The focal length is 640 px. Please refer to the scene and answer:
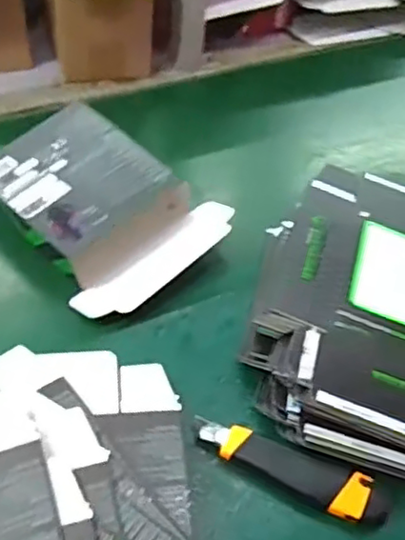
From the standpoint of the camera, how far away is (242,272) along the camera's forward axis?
68.2cm

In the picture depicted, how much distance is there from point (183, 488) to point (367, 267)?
0.276 meters

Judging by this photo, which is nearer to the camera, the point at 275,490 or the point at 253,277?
the point at 275,490

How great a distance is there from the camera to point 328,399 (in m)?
0.515

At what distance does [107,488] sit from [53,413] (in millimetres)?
78

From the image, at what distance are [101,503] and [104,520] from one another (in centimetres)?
1.3

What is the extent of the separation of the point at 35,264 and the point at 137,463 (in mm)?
281

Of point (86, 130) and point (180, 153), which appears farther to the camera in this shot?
point (180, 153)

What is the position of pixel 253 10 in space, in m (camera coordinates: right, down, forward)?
(0.079, -0.402, 1.031)

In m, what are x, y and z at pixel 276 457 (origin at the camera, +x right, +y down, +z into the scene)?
(0.063, 0.159, 0.539)

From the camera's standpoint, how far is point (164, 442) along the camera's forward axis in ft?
1.676

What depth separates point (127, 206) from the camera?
67.6cm

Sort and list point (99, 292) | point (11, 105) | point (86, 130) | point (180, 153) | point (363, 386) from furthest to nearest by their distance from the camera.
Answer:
point (180, 153) > point (11, 105) > point (86, 130) > point (99, 292) > point (363, 386)

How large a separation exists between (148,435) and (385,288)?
0.260 metres

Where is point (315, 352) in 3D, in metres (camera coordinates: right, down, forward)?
(0.094, 0.069, 0.534)

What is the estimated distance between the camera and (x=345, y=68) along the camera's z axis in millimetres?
1118

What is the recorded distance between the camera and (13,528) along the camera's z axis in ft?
1.402

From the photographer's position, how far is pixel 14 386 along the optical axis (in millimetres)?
518

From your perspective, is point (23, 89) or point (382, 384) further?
point (23, 89)

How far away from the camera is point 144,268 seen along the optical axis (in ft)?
2.177

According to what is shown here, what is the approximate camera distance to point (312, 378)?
52.2cm

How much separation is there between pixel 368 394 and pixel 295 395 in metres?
0.058

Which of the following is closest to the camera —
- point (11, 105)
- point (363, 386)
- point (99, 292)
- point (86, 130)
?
point (363, 386)
